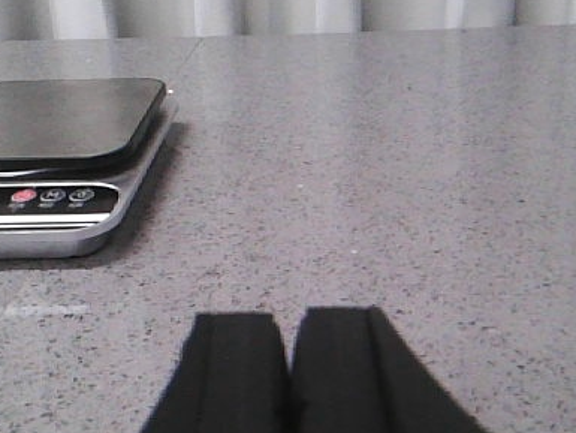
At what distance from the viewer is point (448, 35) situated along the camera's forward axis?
74.1 centimetres

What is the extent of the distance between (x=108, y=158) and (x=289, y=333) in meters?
0.148

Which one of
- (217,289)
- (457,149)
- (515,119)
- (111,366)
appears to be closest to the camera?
(111,366)

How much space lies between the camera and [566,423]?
24.8 centimetres

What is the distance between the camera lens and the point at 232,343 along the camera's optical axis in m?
0.100

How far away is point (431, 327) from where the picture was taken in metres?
0.296

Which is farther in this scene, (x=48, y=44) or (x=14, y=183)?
(x=48, y=44)

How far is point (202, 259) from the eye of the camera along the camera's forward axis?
34.8 centimetres

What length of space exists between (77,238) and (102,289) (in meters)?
0.027

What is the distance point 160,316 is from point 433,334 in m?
0.110

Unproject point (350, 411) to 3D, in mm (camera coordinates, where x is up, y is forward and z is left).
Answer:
(-22, 88, -7)

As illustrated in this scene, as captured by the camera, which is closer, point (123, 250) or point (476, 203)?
point (123, 250)

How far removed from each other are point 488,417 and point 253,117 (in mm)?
325

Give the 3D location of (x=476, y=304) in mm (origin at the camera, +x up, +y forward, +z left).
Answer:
(-36, 309, -77)

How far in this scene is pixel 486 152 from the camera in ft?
1.501

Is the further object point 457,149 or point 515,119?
point 515,119

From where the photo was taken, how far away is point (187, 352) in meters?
0.098

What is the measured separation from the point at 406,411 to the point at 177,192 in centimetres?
34.5

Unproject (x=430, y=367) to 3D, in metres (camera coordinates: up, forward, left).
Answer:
(-0.055, 0.275, -0.052)

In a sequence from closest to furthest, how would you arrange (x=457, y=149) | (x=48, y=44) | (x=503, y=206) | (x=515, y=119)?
(x=503, y=206) < (x=457, y=149) < (x=515, y=119) < (x=48, y=44)

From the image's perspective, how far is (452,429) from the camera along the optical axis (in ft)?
0.265

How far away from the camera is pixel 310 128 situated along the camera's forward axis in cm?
50.7

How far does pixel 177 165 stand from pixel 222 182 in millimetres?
40
